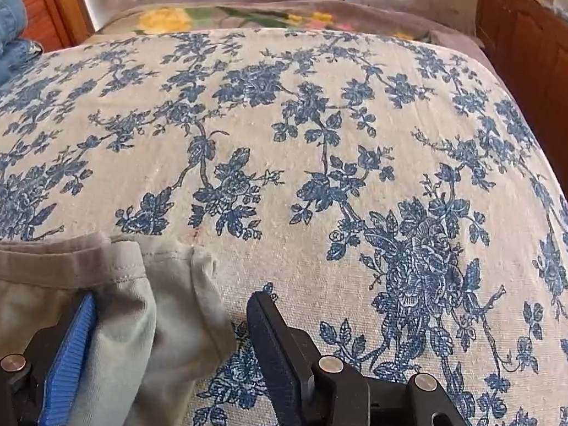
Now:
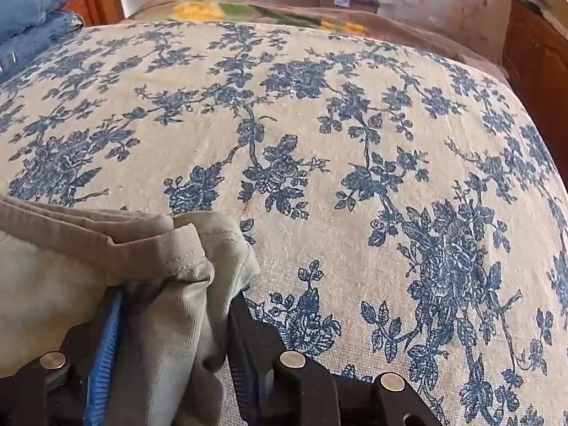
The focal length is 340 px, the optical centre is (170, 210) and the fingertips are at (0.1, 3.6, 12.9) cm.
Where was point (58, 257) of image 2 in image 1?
[10, 287]
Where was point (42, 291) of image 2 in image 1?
[2, 323]
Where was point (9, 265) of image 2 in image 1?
out of view
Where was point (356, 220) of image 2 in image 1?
[314, 234]
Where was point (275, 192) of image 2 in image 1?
[226, 213]
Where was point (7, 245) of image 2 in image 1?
out of view
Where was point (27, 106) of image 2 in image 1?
out of view
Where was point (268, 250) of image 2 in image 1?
[219, 277]
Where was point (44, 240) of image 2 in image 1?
out of view
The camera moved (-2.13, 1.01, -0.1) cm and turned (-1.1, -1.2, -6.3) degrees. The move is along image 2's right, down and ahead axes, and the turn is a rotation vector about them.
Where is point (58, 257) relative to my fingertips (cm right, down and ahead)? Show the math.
Match in image 1: (10, 287)
Lens distortion: too large to triangulate
Depth by eye ≈ 13.8 cm
Right of the camera ≈ -4.8 cm
Down from the camera ≈ 2.0 cm
From the fingertips = (right, down, depth) − fingertips = (-4.8, 2.0, 13.8) − (0.1, 3.6, 12.9) = (-4.9, -1.6, 0.9) cm
Between the fingers? maybe
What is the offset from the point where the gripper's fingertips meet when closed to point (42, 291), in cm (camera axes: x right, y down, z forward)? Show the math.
Match in image 1: (2, 323)
Lens distortion: too large to triangulate
Depth by eye ≈ 13.2 cm
Right of the camera ≈ -5.3 cm
Down from the camera ≈ 3.4 cm
From the fingertips = (right, down, depth) − fingertips = (-5.3, 3.4, 13.2) − (0.1, 3.6, 12.9) = (-5.4, -0.2, 0.3) cm
Between the fingers? no
